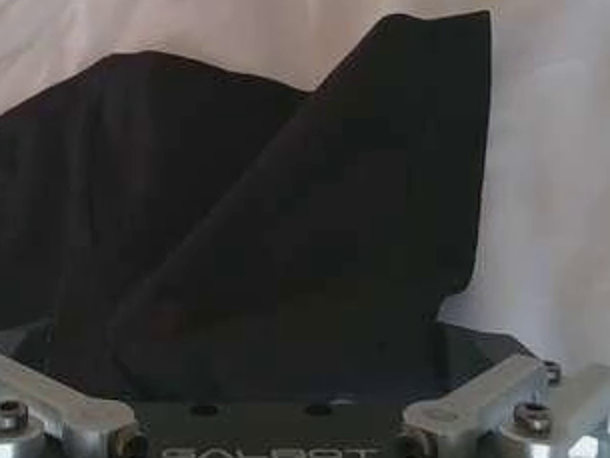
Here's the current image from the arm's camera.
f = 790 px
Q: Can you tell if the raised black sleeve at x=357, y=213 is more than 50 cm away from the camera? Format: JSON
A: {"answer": false}
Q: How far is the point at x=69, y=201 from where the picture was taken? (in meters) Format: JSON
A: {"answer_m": 0.348}
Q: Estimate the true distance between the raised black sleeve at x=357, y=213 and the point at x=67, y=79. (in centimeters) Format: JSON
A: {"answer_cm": 20.3}
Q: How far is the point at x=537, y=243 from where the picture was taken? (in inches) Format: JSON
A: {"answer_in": 9.9}
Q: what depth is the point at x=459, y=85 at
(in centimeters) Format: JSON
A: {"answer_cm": 28.4}
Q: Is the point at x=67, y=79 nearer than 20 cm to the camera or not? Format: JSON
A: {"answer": false}
